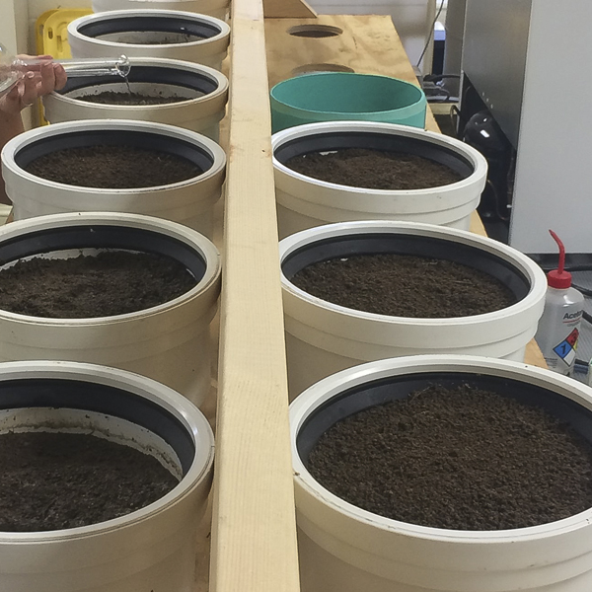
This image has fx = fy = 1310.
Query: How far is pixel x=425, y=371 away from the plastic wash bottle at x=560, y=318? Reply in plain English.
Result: The distance of pixel x=425, y=371 from the plastic wash bottle at x=560, y=318 is about 847 millimeters.
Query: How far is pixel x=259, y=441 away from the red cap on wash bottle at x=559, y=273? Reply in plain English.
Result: The distance of pixel x=259, y=441 from the red cap on wash bottle at x=559, y=273 is about 1010 millimeters.
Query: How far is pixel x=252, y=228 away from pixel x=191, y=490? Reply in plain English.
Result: The distance of pixel x=252, y=228 from pixel x=191, y=490 is about 196 millimeters.
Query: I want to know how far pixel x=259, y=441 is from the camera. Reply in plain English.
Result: Along the camera's viewing axis, pixel x=259, y=441 is 803 millimeters out.
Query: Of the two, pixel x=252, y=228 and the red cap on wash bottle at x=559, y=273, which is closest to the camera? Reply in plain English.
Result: Comparing pixel x=252, y=228 with the red cap on wash bottle at x=559, y=273, the nearer to the camera is pixel x=252, y=228.
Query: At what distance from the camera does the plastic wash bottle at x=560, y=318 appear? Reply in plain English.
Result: The camera sees the plastic wash bottle at x=560, y=318 at a depth of 1715 millimeters.
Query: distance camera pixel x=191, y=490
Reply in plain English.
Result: The distance between the lens and pixel x=191, y=490 is 831 millimeters.
